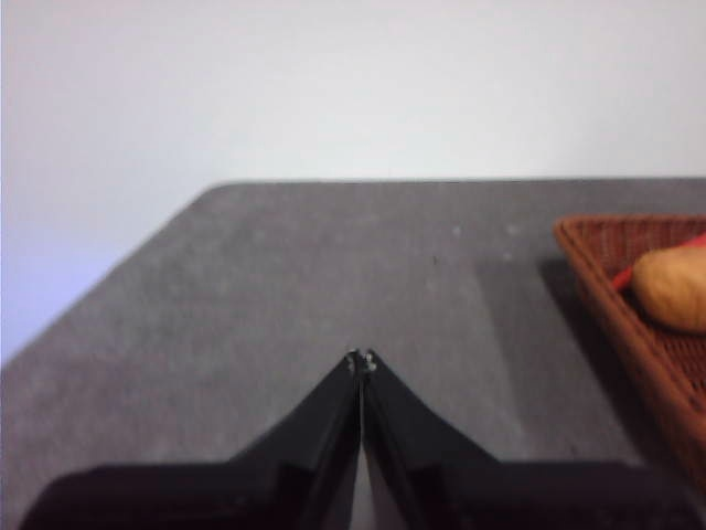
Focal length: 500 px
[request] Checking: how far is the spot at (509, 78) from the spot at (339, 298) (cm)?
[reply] 43.4 cm.
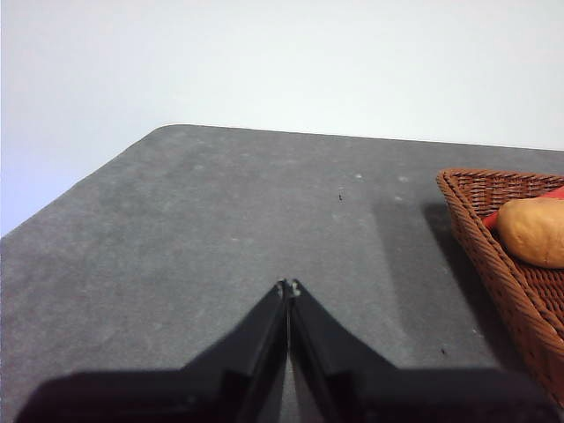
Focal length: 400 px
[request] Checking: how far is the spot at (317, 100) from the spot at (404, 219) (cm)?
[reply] 34.9 cm.
